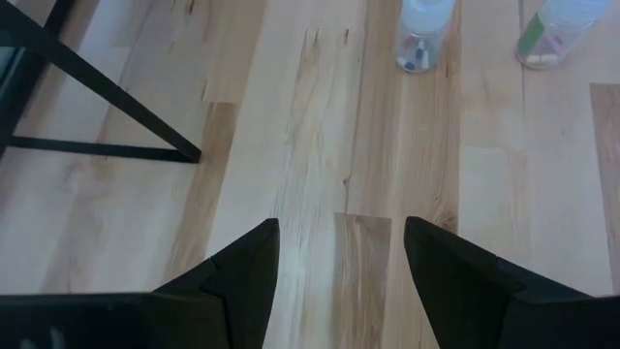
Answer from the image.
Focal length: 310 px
Prompt: I want to know how far the point at column 3, row 103 is from the camera. (in m) Just the number.
Response: 0.300

Prompt: how far away is the point at column 225, row 20 from the point at column 3, row 103
(in m) Just the number.
Response: 0.228

Prompt: How far would I have to move to get from the point at column 45, row 225 to the point at column 1, row 186 in a straight line? (in m) Just the number.
Response: 0.070

Prompt: the point at column 492, row 60 vs the point at column 552, row 174, which is further away
Response: point at column 492, row 60

Prompt: closer to camera: the point at column 225, row 20 or the point at column 467, row 35?
Response: point at column 467, row 35

